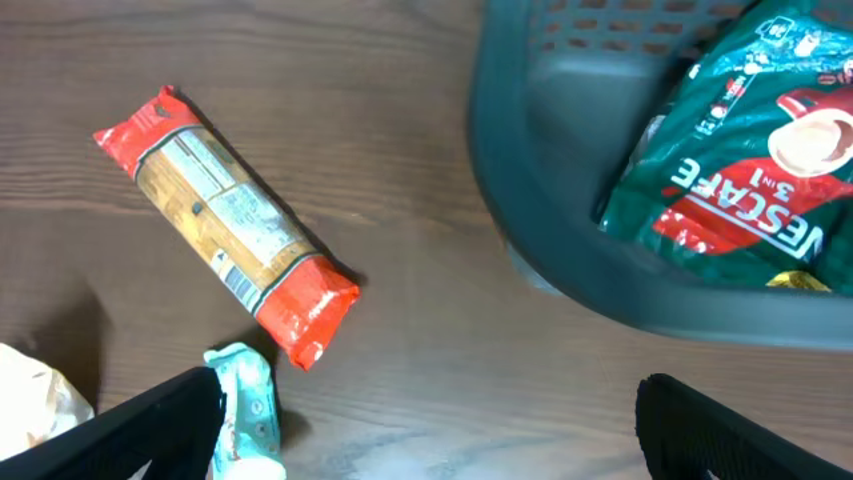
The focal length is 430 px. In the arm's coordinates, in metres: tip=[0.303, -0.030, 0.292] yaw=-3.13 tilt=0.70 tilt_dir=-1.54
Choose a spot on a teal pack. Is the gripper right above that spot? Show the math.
Teal pack: at (729, 199)
Going straight down, the gripper lands at: (432, 360)
Gap right in the picture ≈ 0.223 m
Gap up in the picture ≈ 0.121 m
Picture right, in the arm's axes = (cos(yaw), sin(yaw)) = (cos(-3.13), sin(-3.13)) = (-1.000, -0.012)
Picture up, in the arm's axes = (-sin(yaw), cos(yaw)) = (0.012, -1.000)
Move = gap right × picture right + gap up × picture up = 0.223 × (-1.000, -0.012) + 0.121 × (0.012, -1.000) = (-0.222, -0.124) m
Target = tip + move = (0.303, -0.030) + (-0.222, -0.124) = (0.081, -0.154) m
Length of the move = √((-0.222)² + (-0.124)²) = 0.254 m
Lined up (within 0.02 m)? 0.254 ≥ 0.02, so no
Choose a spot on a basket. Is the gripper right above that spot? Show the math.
Basket: at (584, 59)
Going straight down, the gripper lands at: (432, 360)
Gap right in the picture ≈ 0.143 m
Gap up in the picture ≈ 0.281 m
Picture right, in the arm's axes = (cos(yaw), sin(yaw)) = (cos(-3.13), sin(-3.13)) = (-1.000, -0.012)
Picture up, in the arm's axes = (-sin(yaw), cos(yaw)) = (0.012, -1.000)
Move = gap right × picture right + gap up × picture up = 0.143 × (-1.000, -0.012) + 0.281 × (0.012, -1.000) = (-0.140, -0.283) m
Target = tip + move = (0.303, -0.030) + (-0.140, -0.283) = (0.163, -0.313) m
Length of the move = √((-0.140)² + (-0.283)²) = 0.316 m
Lined up (within 0.02 m)? 0.316 ≥ 0.02, so no
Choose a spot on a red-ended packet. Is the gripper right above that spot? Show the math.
Red-ended packet: at (285, 282)
Going straight down, the gripper lands at: (432, 360)
Gap right in the picture ≈ -0.125 m
Gap up in the picture ≈ 0.063 m
Picture right, in the arm's axes = (cos(yaw), sin(yaw)) = (cos(-3.13), sin(-3.13)) = (-1.000, -0.012)
Picture up, in the arm's axes = (-sin(yaw), cos(yaw)) = (0.012, -1.000)
Move = gap right × picture right + gap up × picture up = -0.125 × (-1.000, -0.012) + 0.063 × (0.012, -1.000) = (0.126, -0.061) m
Target = tip + move = (0.303, -0.030) + (0.126, -0.061) = (0.429, -0.091) m
Length of the move = √(0.126² + (-0.061)²) = 0.140 m
Lined up (within 0.02 m)? 0.140 ≥ 0.02, so no
